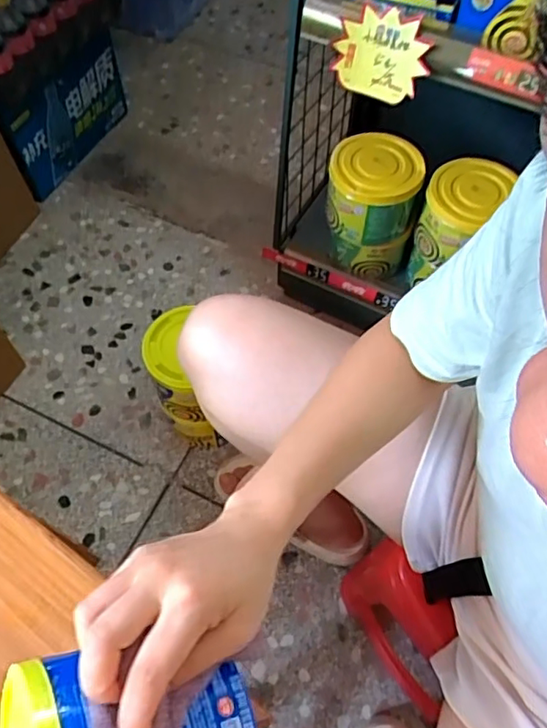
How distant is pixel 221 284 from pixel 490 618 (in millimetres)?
830

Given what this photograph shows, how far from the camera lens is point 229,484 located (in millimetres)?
943

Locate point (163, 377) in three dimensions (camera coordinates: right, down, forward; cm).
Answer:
(-15.0, 1.9, 79.6)

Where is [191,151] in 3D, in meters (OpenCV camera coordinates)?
(-0.201, -0.518, 1.420)

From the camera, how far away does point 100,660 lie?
0.951ft

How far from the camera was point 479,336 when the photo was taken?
0.38 meters

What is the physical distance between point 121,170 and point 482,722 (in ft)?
4.18

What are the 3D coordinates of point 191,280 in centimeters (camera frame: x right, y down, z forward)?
(-16.8, -17.0, 118.7)

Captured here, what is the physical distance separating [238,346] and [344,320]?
0.59 m

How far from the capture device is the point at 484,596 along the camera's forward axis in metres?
0.51

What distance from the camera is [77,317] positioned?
112.5 cm

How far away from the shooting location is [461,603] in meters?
0.54

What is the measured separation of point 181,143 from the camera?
1.43 metres

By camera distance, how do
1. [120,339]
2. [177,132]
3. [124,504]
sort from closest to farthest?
[124,504]
[120,339]
[177,132]

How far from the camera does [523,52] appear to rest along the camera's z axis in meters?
0.63

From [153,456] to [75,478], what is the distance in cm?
13.1

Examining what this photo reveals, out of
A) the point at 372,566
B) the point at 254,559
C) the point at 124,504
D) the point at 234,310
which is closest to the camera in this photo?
the point at 254,559

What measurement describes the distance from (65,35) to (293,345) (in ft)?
3.03

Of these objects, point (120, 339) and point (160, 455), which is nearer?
point (160, 455)

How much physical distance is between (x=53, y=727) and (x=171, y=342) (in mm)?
553

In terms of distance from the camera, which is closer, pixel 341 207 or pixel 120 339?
pixel 341 207

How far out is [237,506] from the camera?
387mm

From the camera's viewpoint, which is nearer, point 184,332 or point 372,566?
point 184,332
